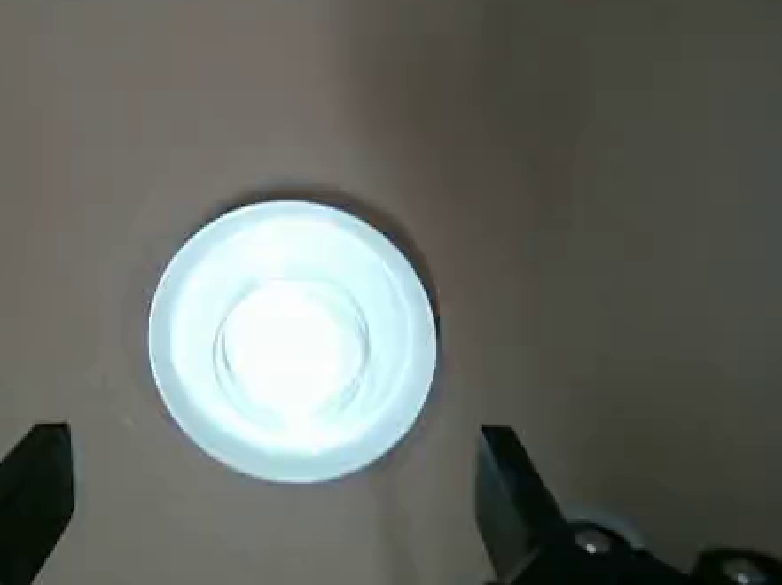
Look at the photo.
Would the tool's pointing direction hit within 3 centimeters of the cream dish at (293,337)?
Nope
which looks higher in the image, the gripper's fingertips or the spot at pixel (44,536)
The gripper's fingertips
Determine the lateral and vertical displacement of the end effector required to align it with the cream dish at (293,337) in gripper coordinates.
1.1 centimeters to the left; 6.8 centimeters down
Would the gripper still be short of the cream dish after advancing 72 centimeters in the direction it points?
Nope
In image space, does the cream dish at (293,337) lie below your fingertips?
Nope
